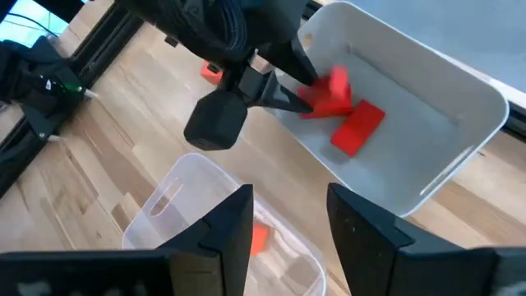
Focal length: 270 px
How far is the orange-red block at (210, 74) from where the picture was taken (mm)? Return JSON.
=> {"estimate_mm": 372}
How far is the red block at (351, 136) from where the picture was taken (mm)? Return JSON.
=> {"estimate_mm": 308}
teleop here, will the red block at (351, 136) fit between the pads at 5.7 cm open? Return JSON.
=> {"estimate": true}
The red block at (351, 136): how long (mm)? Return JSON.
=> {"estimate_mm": 63}
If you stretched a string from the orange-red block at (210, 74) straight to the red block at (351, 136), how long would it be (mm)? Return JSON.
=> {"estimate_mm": 208}
